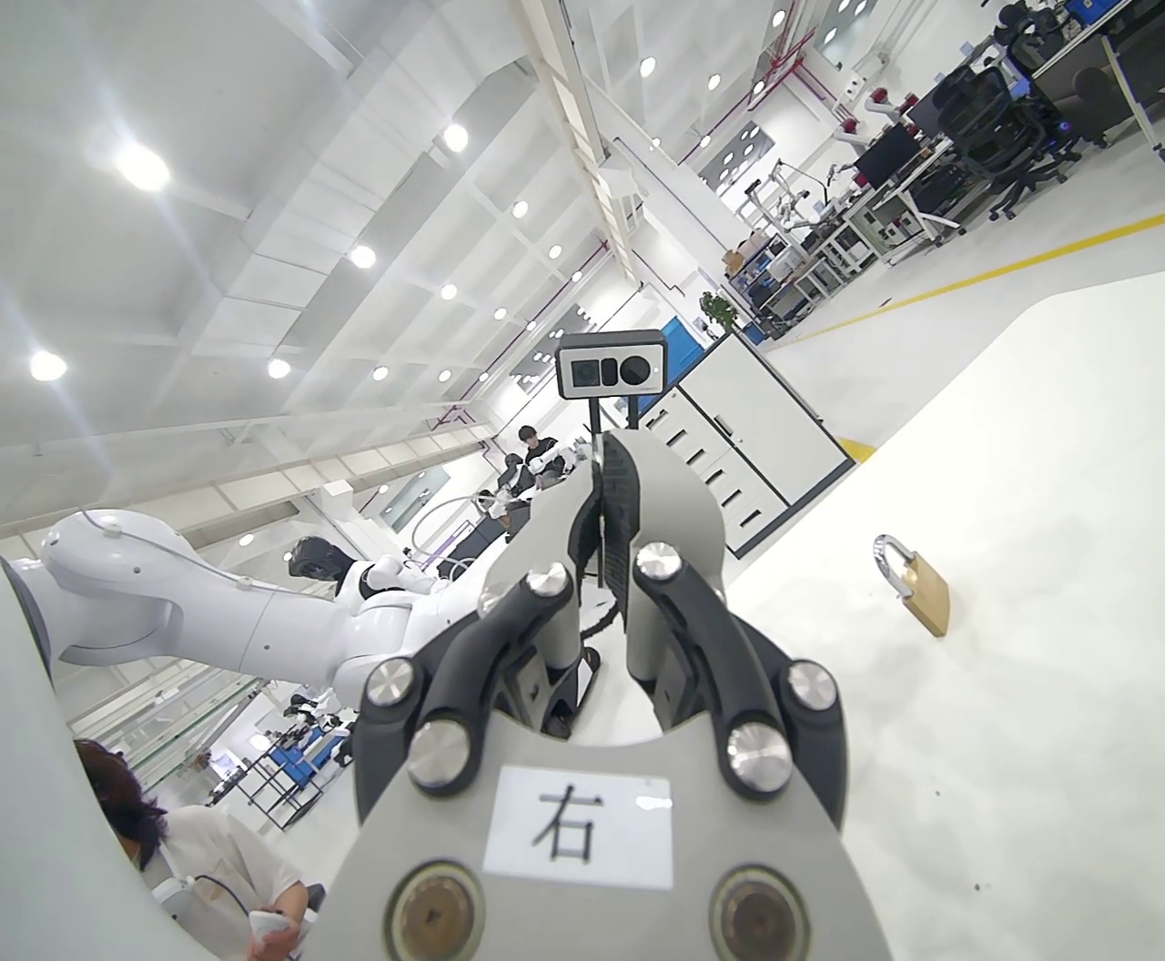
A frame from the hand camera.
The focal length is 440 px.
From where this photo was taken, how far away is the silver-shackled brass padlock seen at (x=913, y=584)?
Approximately 26.6 cm.
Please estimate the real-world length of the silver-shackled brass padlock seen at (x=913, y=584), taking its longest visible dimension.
Around 6.4 cm, longest side.
